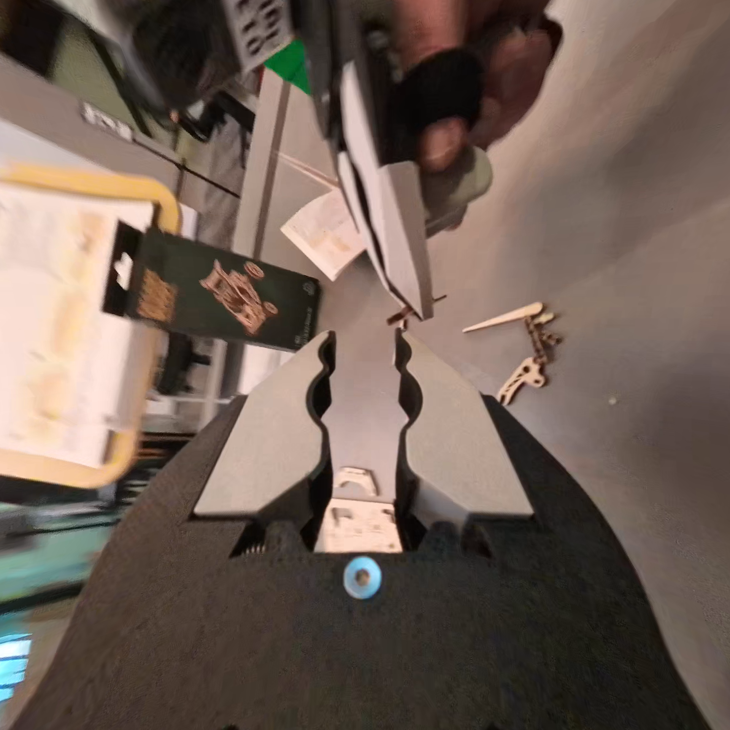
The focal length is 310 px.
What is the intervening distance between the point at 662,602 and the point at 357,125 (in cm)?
24.0

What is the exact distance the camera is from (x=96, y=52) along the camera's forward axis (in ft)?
14.447

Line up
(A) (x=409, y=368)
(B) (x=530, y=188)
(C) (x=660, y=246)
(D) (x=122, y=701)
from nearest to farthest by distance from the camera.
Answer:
1. (D) (x=122, y=701)
2. (A) (x=409, y=368)
3. (C) (x=660, y=246)
4. (B) (x=530, y=188)

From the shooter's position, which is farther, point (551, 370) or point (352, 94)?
point (551, 370)

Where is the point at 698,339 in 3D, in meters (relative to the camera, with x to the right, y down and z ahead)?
(0.150, -0.011, 0.138)

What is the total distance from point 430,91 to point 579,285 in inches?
5.15

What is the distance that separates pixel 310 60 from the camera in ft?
0.499

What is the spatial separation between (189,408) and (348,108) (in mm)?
3713

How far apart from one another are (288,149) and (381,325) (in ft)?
1.494

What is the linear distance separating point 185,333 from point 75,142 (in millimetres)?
5754

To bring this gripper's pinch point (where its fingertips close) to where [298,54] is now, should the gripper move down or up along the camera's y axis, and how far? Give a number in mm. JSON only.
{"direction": "up", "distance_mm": 405}

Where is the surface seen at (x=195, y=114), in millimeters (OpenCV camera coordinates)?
(-1379, -2036, 2487)

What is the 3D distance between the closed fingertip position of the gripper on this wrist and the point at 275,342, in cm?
22.5

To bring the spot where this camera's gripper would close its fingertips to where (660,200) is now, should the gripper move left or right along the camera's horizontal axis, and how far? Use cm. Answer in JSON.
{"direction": "right", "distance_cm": 15.1}

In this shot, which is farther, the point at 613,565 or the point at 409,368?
the point at 409,368

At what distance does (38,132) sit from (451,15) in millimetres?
6271

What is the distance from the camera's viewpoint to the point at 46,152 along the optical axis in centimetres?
339.5

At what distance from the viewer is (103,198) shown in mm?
344

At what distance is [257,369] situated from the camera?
46.6 cm

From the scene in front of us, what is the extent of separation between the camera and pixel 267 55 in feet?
0.516

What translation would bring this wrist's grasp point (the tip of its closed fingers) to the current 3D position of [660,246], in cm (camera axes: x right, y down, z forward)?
(14.8, -4.4, 0.1)

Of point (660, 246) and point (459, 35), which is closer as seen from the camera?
point (459, 35)

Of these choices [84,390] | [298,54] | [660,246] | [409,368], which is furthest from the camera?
[298,54]

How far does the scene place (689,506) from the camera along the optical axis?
0.432ft

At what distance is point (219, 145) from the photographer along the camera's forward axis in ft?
14.082

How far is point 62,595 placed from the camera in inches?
49.35

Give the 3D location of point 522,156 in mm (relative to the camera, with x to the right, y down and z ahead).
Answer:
(112, -148, 217)
